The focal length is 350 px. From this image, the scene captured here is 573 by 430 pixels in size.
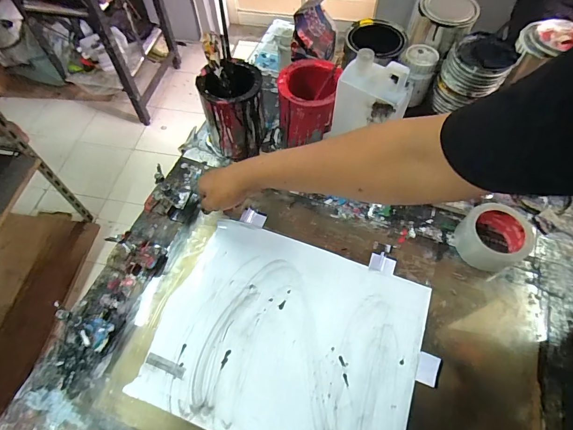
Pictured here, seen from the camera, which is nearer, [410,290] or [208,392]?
[208,392]

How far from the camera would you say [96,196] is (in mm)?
1641

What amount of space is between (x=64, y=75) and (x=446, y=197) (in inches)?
77.32

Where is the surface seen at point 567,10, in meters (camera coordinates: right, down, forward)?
(1.091, -0.793, 1.353)

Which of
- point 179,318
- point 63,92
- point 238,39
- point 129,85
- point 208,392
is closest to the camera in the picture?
point 208,392

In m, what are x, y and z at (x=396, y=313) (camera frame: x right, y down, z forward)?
(0.169, 0.151, 0.536)

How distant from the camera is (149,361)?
50.4cm

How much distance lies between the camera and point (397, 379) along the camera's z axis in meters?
0.49

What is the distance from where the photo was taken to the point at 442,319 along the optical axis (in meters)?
0.53

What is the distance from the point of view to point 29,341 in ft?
4.48

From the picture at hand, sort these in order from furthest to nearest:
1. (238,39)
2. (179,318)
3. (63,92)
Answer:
(238,39)
(63,92)
(179,318)

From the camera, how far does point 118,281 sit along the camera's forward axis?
563 millimetres

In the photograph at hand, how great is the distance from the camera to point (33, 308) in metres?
1.39

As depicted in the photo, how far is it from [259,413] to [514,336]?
392 mm

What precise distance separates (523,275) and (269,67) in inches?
26.35

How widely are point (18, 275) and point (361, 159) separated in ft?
5.05

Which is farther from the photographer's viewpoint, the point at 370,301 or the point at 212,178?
the point at 370,301

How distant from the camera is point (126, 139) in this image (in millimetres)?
1865

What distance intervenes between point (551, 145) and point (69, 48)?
6.722 ft

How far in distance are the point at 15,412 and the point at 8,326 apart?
3.667 feet

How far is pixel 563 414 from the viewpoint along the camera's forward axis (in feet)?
1.54

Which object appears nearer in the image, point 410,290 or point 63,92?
point 410,290

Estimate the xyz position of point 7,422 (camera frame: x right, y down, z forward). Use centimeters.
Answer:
(-37.3, 27.8, 46.6)
